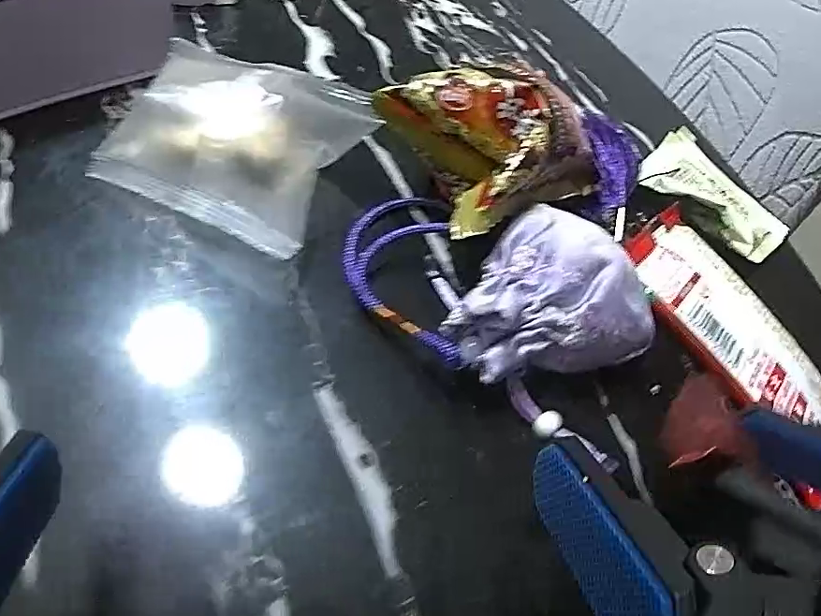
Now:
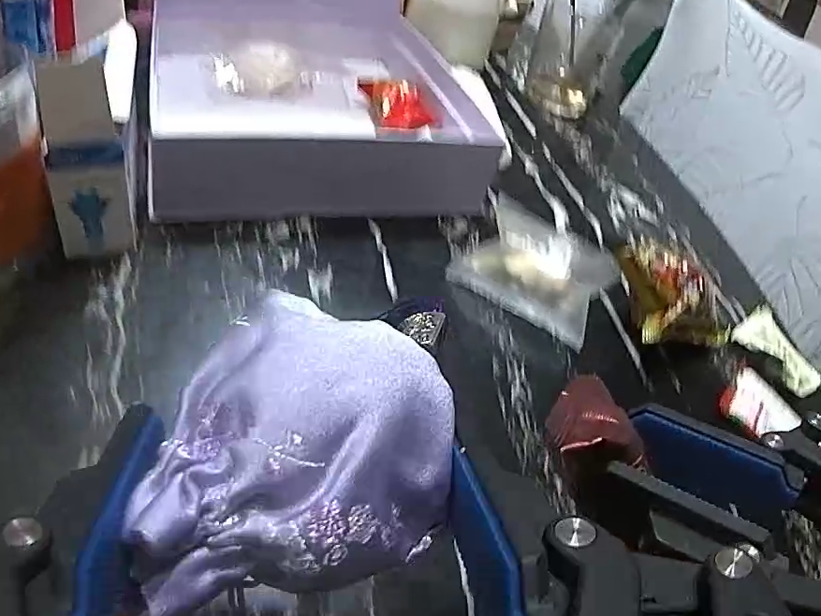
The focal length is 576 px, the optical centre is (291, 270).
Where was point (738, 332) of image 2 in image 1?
[644, 174]
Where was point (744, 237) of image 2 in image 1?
[642, 41]
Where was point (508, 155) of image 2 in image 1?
out of view
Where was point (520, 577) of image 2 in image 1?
on the gripper
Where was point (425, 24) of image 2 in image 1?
out of view
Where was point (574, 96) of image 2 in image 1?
out of view
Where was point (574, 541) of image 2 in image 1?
on the gripper
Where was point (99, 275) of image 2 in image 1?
out of view
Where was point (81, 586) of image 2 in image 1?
on the gripper
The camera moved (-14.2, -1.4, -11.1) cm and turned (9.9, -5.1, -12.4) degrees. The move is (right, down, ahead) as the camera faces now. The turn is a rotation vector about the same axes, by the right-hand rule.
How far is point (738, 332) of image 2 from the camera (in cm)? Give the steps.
In image 1: (644, 174)
Lens distortion: too large to triangulate
Estimated depth ≈ 32.4 cm
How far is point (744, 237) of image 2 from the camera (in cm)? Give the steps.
In image 1: (642, 41)
Lens distortion: too large to triangulate
Estimated depth ≈ 44.2 cm
